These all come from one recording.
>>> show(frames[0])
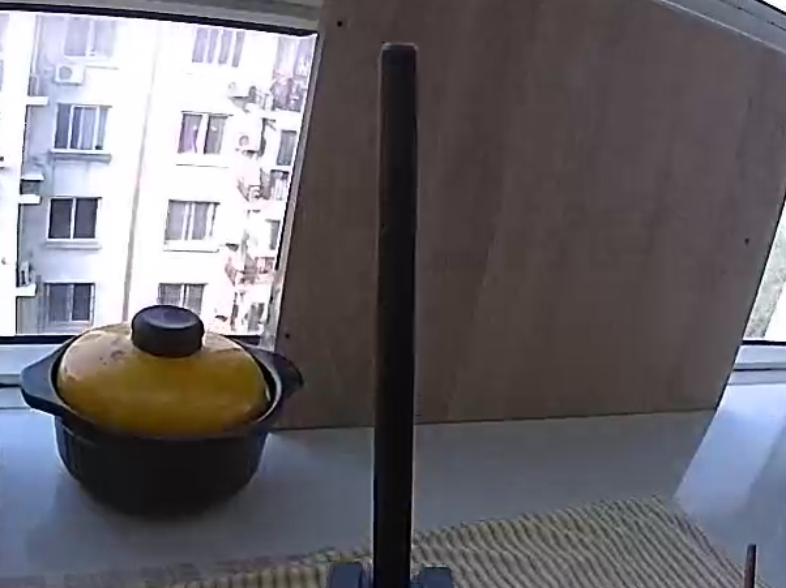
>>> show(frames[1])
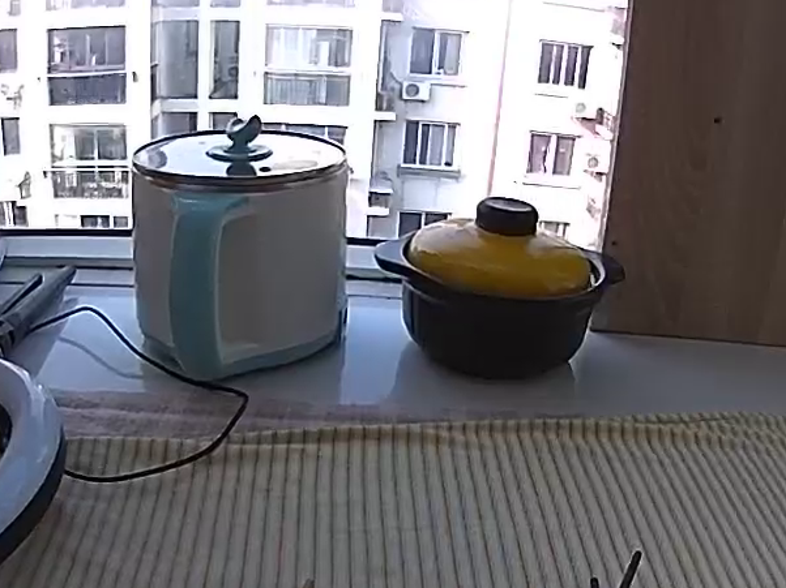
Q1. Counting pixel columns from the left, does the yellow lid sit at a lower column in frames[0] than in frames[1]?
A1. Yes

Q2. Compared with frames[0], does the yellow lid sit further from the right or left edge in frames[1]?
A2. Left

